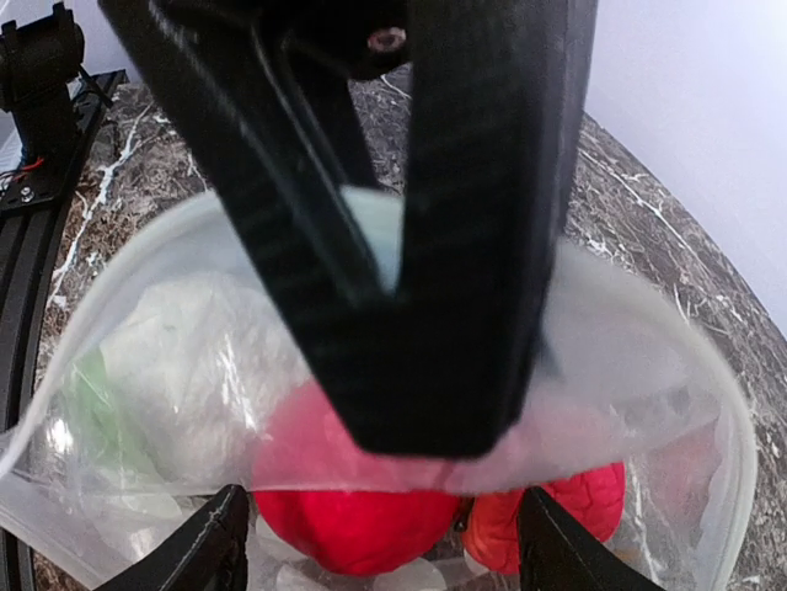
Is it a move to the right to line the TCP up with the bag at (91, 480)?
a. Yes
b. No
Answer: b.
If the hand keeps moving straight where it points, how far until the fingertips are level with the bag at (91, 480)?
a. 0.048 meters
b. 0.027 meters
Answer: a.
